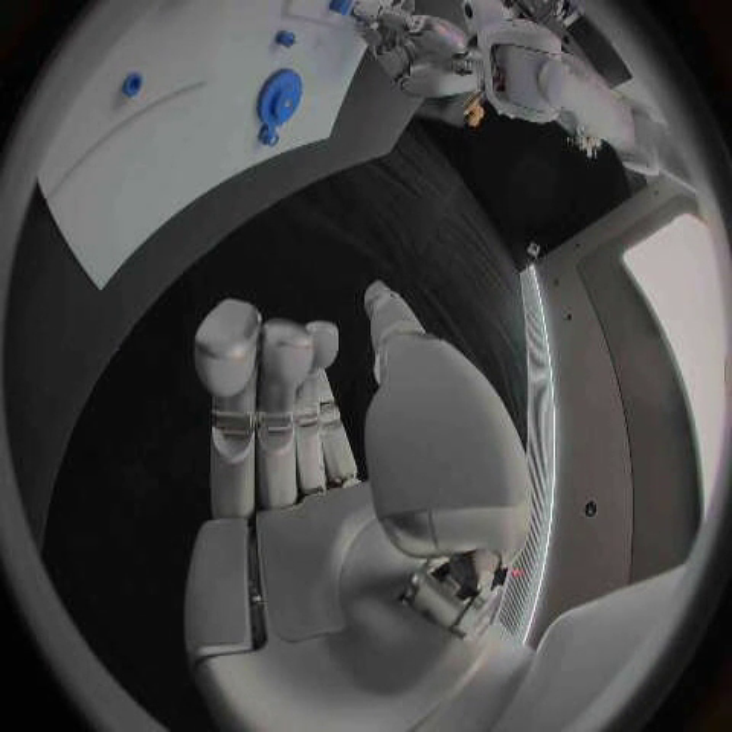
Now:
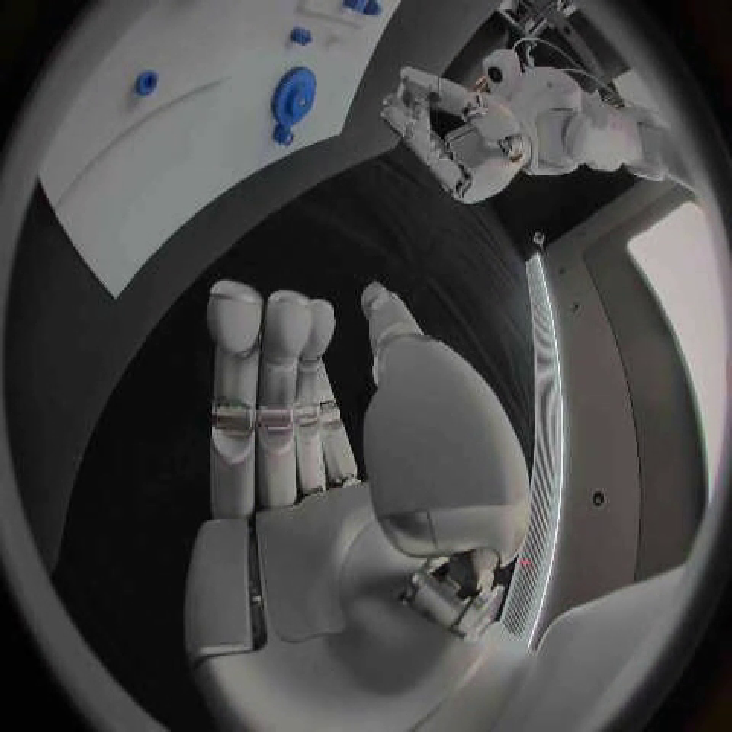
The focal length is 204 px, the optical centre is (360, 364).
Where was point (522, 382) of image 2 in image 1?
[513, 388]
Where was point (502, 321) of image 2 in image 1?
[494, 327]
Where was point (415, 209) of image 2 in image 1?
[409, 214]
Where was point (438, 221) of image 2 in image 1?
[431, 227]
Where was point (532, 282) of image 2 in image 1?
[526, 291]
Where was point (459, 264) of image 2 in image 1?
[452, 270]
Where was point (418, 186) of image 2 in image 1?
[413, 192]
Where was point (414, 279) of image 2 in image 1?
[405, 283]
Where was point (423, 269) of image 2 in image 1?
[415, 273]
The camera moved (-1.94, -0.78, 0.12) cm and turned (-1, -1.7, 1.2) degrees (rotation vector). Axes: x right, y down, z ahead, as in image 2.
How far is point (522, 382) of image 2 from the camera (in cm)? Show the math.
In image 1: (513, 388)
Lens distortion: too large to triangulate
Estimated depth ≈ 140.5 cm
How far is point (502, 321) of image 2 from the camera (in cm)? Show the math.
In image 1: (494, 327)
Lens distortion: too large to triangulate
Estimated depth ≈ 138.8 cm
